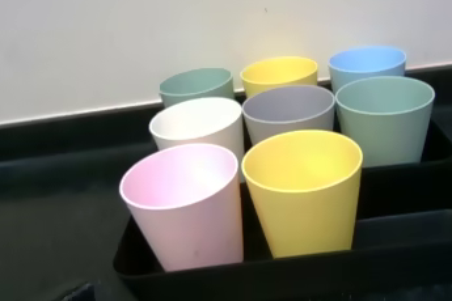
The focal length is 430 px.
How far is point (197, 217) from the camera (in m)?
0.25
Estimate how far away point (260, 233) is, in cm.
31.2
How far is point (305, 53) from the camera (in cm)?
45.9
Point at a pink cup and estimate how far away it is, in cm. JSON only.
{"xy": [185, 208], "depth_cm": 24.1}
